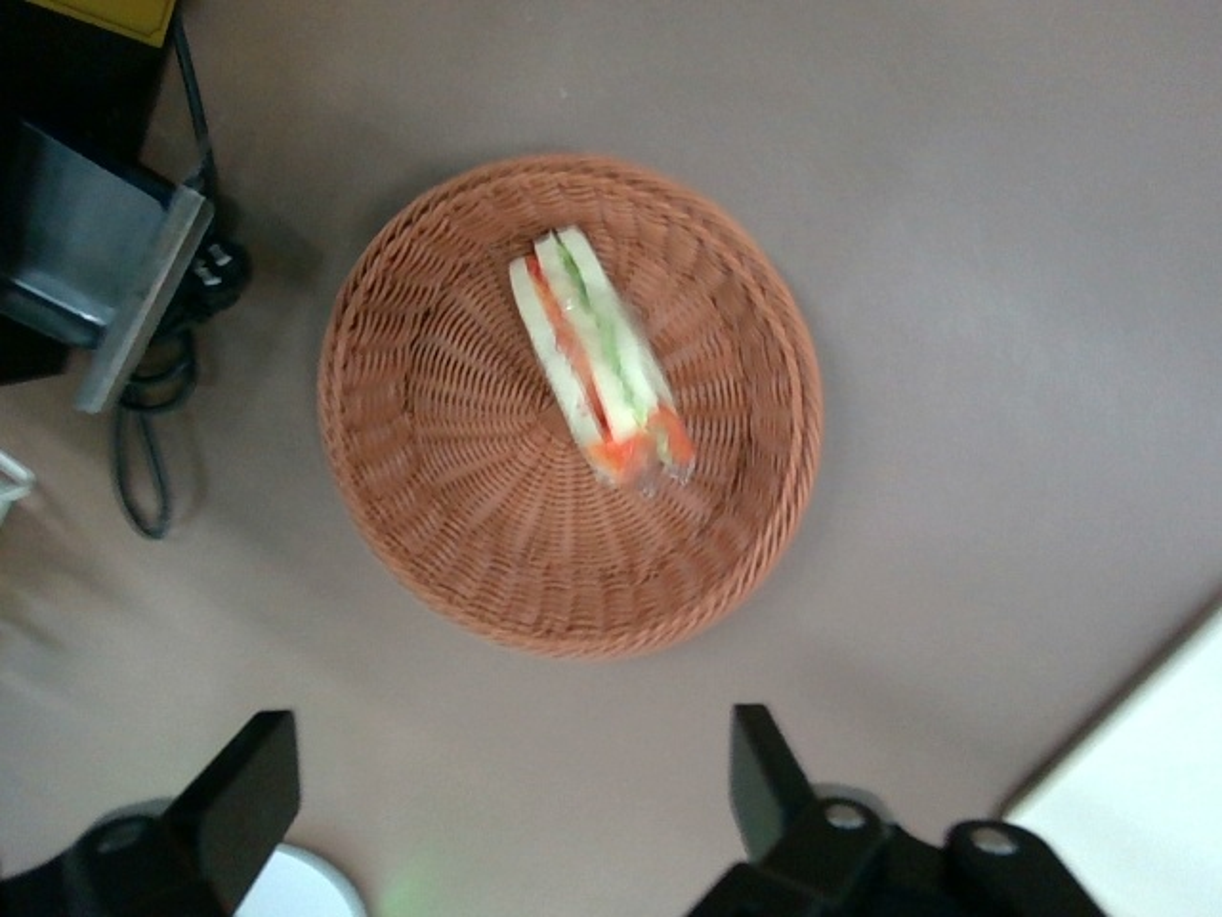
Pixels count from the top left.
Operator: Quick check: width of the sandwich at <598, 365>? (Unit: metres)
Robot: I'd say 0.051 m.
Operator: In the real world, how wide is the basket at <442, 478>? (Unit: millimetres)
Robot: Around 292 mm across.
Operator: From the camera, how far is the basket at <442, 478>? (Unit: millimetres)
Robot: Looks like 493 mm.
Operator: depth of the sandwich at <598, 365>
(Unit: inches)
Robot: It's 14.0 in away.
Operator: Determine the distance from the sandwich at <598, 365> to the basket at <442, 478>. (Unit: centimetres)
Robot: I'd say 18.3 cm.
